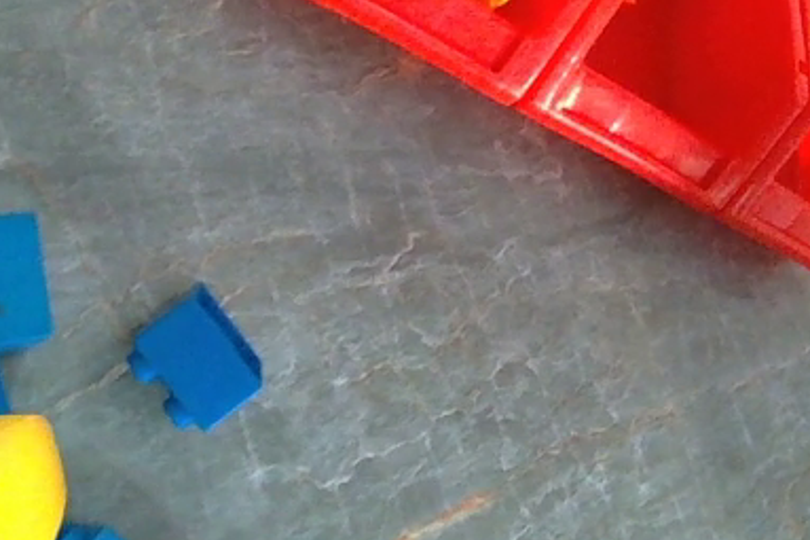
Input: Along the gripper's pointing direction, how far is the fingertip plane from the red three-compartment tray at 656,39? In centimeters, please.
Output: ~35.6 centimeters
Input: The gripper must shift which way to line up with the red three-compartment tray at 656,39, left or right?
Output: Right
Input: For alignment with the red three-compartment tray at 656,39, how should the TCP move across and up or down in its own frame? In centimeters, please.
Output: Right 10.3 centimeters, down 7.0 centimeters
